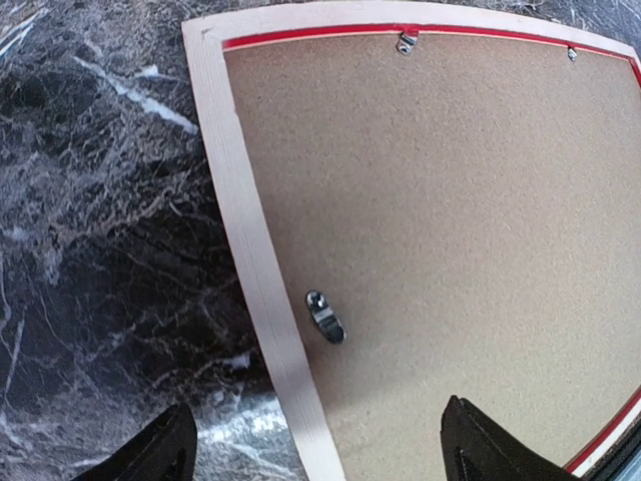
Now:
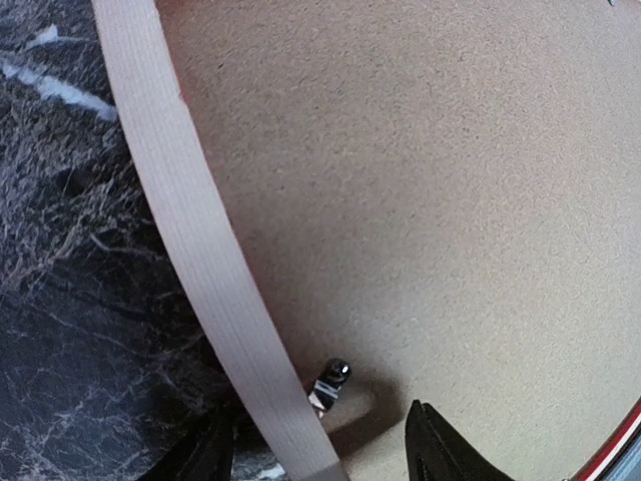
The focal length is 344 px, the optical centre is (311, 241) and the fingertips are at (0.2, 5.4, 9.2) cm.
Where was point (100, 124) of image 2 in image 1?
[185, 135]
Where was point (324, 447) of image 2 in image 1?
[307, 378]
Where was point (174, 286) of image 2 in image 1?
[222, 243]
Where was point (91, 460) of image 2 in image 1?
[127, 378]
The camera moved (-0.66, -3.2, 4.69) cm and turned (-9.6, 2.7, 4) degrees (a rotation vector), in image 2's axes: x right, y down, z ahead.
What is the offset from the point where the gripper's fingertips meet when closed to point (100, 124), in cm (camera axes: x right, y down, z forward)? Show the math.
Same point in image 1: (185, 135)
Lens distortion: too large to triangulate
Depth ≈ 8.0 cm
Right of the camera ≈ -5.9 cm
Down from the camera ≈ -3.3 cm
From the fingertips = (right, down, depth) − fingertips = (-5.9, -3.3, 8.0) − (0.2, 5.4, 9.2) = (-6.1, -8.7, -1.2) cm
Between the fingers? no
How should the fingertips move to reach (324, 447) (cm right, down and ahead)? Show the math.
Same point in image 1: (307, 378)
Lens distortion: too large to triangulate
Depth ≈ 8.7 cm
Right of the camera ≈ 0.4 cm
Down from the camera ≈ 5.9 cm
From the fingertips = (right, down, depth) − fingertips = (0.4, 5.9, 8.7) − (0.2, 5.4, 9.2) = (0.2, 0.5, -0.5) cm
Between the fingers? yes
